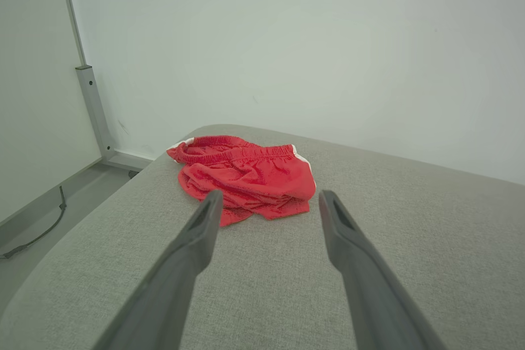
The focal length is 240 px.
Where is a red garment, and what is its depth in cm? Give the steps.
Location: (260, 175)
Opposite edges: (181, 185), (310, 167)
Size in the image = √((310 − 181)² + (185 − 167)²) = 130 px
Actual size ≈ 16.6 cm
Depth = focal length × actual size / size in the image = 240 × 16.6 / 130 = 30.6 cm
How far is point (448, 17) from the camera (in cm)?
47.7
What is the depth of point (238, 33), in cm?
58.9
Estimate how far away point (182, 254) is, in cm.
7.3
